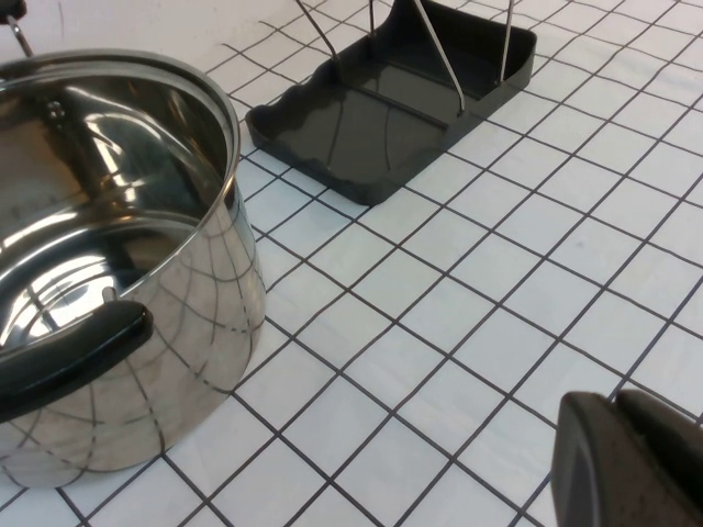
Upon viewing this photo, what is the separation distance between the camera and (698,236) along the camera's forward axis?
41.8 centimetres

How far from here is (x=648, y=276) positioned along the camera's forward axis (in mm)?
402

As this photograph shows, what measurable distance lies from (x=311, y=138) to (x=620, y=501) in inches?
18.99

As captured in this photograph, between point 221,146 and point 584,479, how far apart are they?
0.310 metres

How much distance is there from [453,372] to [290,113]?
284mm

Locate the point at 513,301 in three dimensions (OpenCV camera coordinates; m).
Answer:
(0.100, 0.017, 0.401)

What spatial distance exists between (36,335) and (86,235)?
0.076 metres

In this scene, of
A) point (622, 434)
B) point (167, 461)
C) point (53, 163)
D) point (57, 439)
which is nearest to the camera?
point (622, 434)

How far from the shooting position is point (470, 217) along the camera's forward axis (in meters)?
0.453

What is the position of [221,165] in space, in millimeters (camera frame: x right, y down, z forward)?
(-73, -62, 384)

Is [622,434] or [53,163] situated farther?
[53,163]

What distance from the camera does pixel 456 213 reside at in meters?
0.458

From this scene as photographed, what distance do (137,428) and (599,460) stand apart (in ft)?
0.937

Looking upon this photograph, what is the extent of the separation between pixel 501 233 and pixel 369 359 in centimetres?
13.0

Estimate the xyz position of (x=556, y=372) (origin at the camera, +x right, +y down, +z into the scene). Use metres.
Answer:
(0.114, 0.055, 0.365)

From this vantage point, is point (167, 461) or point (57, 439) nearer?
point (57, 439)

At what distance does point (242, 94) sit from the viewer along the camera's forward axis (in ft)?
1.963

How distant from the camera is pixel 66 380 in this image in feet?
0.708

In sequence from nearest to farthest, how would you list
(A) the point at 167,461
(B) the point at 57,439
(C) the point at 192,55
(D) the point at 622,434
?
(D) the point at 622,434, (B) the point at 57,439, (A) the point at 167,461, (C) the point at 192,55

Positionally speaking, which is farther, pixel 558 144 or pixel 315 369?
pixel 558 144

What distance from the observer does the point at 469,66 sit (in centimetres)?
57.5

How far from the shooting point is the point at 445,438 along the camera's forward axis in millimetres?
347

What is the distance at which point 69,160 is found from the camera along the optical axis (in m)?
0.436
